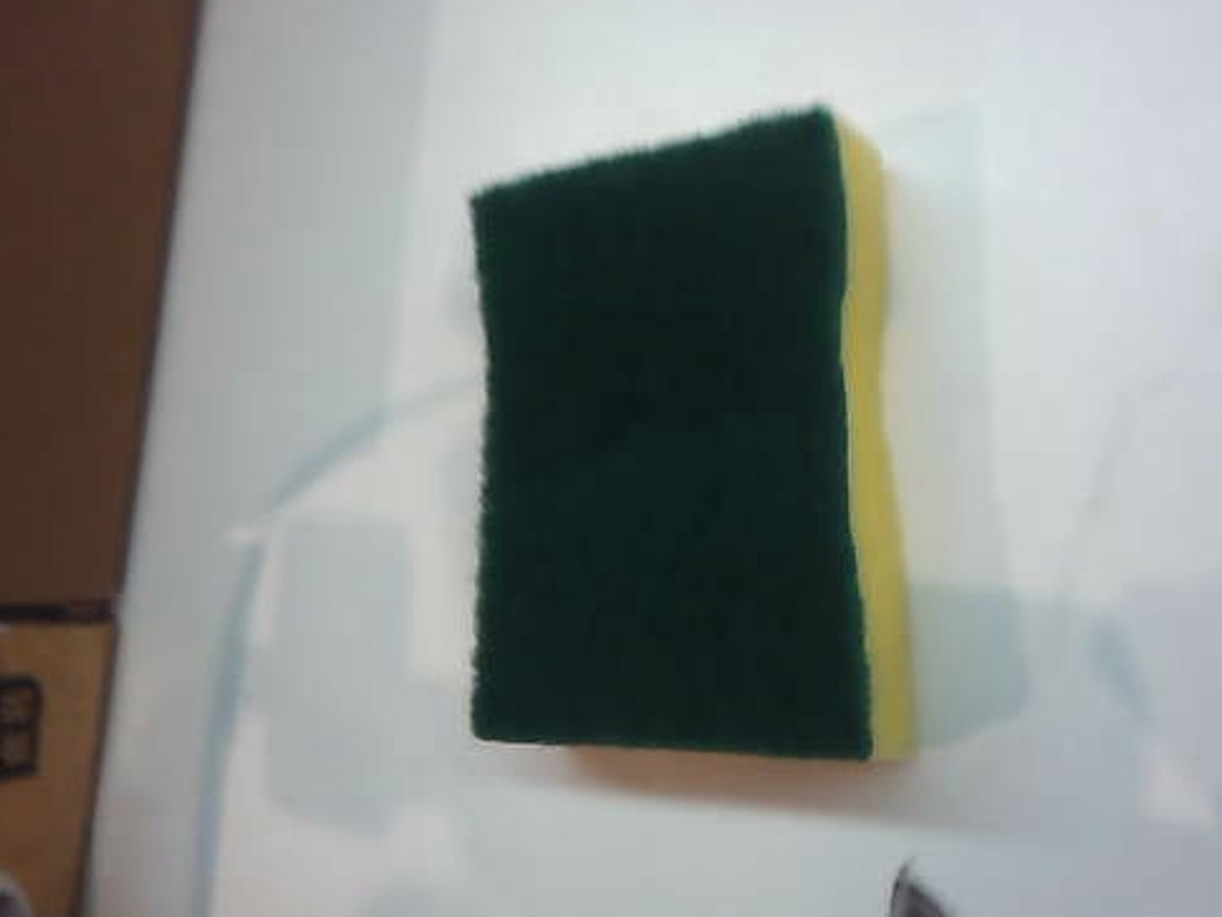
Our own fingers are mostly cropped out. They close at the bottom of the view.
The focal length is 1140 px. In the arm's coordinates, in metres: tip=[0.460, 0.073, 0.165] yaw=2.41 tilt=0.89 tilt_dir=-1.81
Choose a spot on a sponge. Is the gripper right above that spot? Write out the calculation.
Sponge: pixel (693, 567)
Spot straight below the gripper: (880, 793)
Offset right in the picture: about -0.020 m
Offset up in the picture: about 0.036 m
Picture right, in the arm's axes = (cos(yaw), sin(yaw)) = (cos(2.41), sin(2.41)) = (-0.744, 0.668)
Picture up, in the arm's axes = (-sin(yaw), cos(yaw)) = (-0.668, -0.744)
Move = offset right * picture right + offset up * picture up = -0.020 * (-0.744, 0.668) + 0.036 * (-0.668, -0.744) = (-0.009, -0.040) m
New position = tip + move = (0.460, 0.073) + (-0.009, -0.040) = (0.451, 0.033) m
Distance to move = sqrt((-0.009)^2 + (-0.040)^2) = 0.041 m
Lined up (within 0.02 m)? 0.041 >= 0.02, so no
